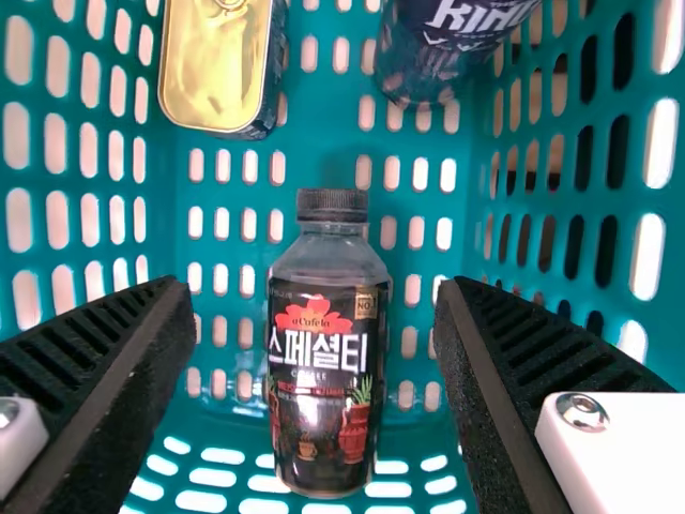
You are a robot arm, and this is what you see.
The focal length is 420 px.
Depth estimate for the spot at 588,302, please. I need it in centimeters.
The spot at 588,302 sits about 15.1 centimeters away.
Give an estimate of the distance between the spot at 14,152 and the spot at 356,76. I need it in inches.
Around 7.3 inches, point to point.
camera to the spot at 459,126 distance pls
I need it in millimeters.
It's roughly 265 millimeters from the lens.
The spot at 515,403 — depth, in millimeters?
Its depth is about 75 millimeters.
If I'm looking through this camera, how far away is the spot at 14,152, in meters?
It's about 0.167 meters away.
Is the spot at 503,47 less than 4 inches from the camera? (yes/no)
no
